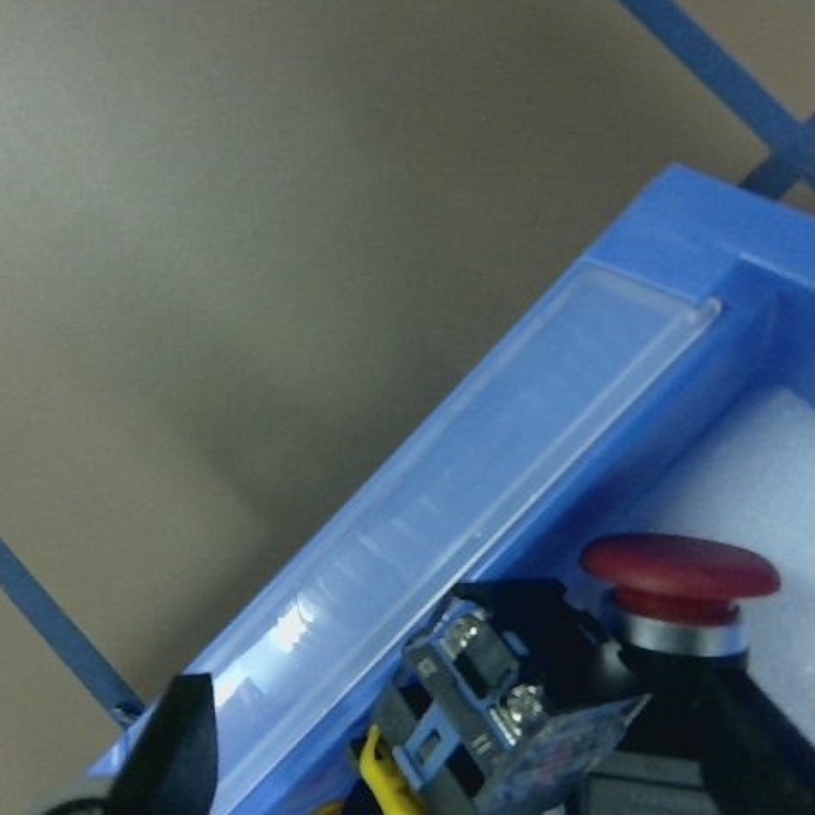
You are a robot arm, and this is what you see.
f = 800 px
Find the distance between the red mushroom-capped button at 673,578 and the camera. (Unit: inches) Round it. 6 in.
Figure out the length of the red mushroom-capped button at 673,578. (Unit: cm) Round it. 4 cm.
